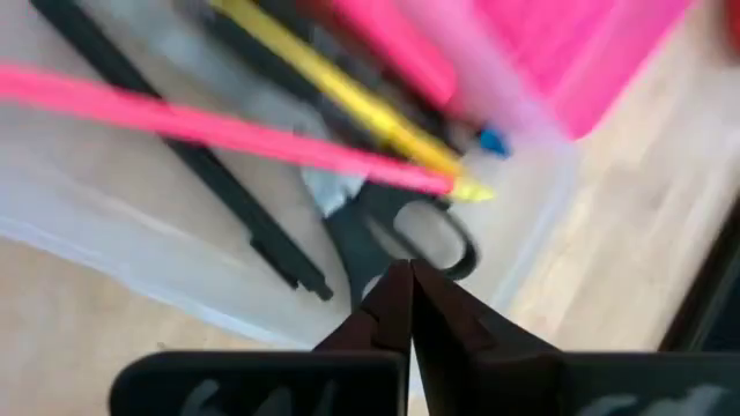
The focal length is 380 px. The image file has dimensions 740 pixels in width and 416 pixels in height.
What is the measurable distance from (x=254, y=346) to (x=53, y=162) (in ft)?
0.295

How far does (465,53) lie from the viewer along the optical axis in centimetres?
13.5

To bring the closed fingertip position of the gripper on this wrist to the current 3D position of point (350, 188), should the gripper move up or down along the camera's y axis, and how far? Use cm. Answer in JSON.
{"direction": "up", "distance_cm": 2.6}

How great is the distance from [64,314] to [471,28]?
6.34 inches

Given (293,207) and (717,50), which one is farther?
(717,50)

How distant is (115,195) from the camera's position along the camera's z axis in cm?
11.1

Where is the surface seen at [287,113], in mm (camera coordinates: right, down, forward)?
(-28, -32, 126)

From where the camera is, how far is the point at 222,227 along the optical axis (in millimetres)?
129

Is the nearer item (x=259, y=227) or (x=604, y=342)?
(x=259, y=227)

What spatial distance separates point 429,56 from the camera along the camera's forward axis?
13.4 cm

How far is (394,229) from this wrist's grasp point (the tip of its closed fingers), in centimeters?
5.2

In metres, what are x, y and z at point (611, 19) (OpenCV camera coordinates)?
(0.123, -0.098, 0.191)

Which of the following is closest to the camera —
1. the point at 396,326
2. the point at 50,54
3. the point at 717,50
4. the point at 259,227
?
the point at 396,326

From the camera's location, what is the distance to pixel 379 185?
15.0cm

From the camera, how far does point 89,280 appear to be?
0.373ft

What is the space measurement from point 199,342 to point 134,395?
0.111 metres

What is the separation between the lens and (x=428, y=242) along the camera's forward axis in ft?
0.573

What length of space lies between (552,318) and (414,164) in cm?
17.3

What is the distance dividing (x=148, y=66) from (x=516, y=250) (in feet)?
0.624

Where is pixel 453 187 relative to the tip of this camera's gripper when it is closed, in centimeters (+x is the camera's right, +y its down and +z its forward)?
(2.0, -2.7, 3.2)

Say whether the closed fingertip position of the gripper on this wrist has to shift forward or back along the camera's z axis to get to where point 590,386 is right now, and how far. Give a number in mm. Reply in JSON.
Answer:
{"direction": "back", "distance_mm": 74}

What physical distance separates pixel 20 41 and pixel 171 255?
68mm

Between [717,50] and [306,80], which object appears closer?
[306,80]

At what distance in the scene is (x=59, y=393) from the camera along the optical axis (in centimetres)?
12.1

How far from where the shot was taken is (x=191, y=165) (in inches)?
4.68

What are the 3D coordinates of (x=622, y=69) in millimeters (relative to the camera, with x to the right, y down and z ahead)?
(120, -66, 177)

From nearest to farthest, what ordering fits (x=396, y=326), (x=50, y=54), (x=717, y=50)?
(x=396, y=326)
(x=50, y=54)
(x=717, y=50)
